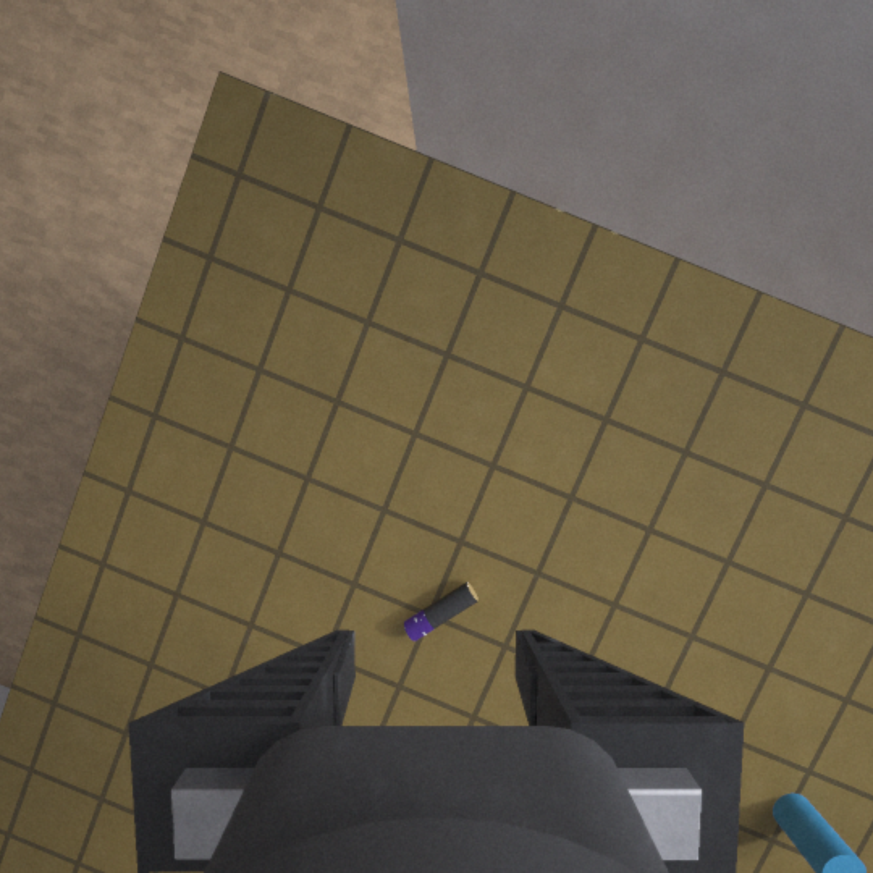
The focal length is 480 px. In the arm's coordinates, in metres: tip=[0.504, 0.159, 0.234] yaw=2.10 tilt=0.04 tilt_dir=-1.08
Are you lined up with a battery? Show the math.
Battery: pixel (440, 611)
Going straight down, the gripper lands at: (443, 511)
Error right in the picture ≈ -0.002 m
Error up in the picture ≈ -0.063 m
Picture right, in the arm's axes = (cos(yaw), sin(yaw)) = (cos(2.10), sin(2.10)) = (-0.505, 0.863)
Picture up, in the arm's axes = (-sin(yaw), cos(yaw)) = (-0.863, -0.505)
Move = error right × picture right + error up × picture up = -0.002 × (-0.505, 0.863) + (-0.063) × (-0.863, -0.505) = (0.055, 0.030) m
Goal = tip + move = (0.504, 0.159) + (0.055, 0.030) = (0.559, 0.189) m
Distance to move = √(0.055² + 0.030²) = 0.063 m
Lined up (within 0.02 m)? 0.063 ≥ 0.02, so no
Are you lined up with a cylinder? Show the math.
Cylinder: pixel (815, 836)
Going straight down, the gripper lands at: (443, 511)
Error right in the picture ≈ 0.227 m
Error up in the picture ≈ -0.194 m
Picture right, in the arm's axes = (cos(yaw), sin(yaw)) = (cos(2.10), sin(2.10)) = (-0.505, 0.863)
Picture up, in the arm's axes = (-sin(yaw), cos(yaw)) = (-0.863, -0.505)
Move = error right × picture right + error up × picture up = 0.227 × (-0.505, 0.863) + (-0.194) × (-0.863, -0.505) = (0.053, 0.294) m
Goal = tip + move = (0.504, 0.159) + (0.053, 0.294) = (0.557, 0.453) m
Distance to move = √(0.053² + 0.294²) = 0.299 m
Lined up (within 0.02 m)? 0.299 ≥ 0.02, so no
